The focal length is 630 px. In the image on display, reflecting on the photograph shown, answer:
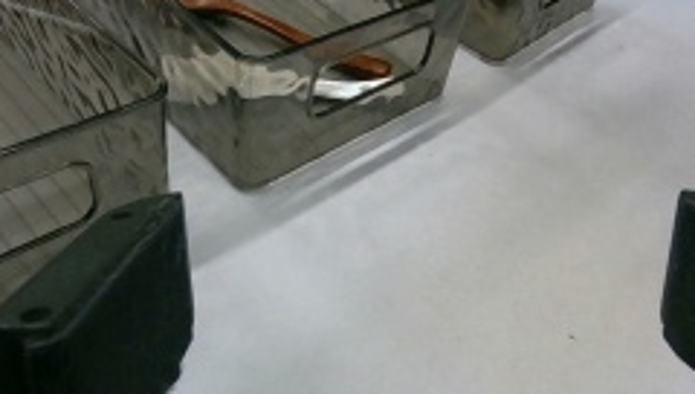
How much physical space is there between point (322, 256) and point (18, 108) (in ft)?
0.56

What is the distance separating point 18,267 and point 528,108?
28.8 centimetres

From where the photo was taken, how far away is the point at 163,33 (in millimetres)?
291

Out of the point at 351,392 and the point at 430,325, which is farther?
the point at 430,325

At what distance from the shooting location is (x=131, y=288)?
0.08 metres

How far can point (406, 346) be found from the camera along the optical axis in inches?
10.12

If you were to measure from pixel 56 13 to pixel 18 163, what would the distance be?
0.356 feet

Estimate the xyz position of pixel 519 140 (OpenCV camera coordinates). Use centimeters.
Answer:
(10.1, -3.3, 36.1)

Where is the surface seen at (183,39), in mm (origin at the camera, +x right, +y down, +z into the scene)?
(-71, -69, 277)

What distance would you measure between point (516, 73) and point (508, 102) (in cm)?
3.5

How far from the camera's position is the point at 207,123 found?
0.30 metres

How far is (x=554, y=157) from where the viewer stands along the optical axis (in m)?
0.35

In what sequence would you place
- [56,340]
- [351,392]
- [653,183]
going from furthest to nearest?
[653,183]
[351,392]
[56,340]

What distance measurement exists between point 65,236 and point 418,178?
0.556ft

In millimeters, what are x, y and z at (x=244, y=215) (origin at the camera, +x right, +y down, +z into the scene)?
(-47, 9, 293)

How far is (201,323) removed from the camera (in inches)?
9.93

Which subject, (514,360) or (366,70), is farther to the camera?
(366,70)

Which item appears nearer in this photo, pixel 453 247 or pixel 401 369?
pixel 401 369

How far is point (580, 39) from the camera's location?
0.45 meters

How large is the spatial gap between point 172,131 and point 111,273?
10.29 inches

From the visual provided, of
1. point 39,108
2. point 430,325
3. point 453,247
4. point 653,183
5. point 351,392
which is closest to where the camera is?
point 351,392

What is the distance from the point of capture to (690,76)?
0.44 m

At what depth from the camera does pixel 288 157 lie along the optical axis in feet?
1.00
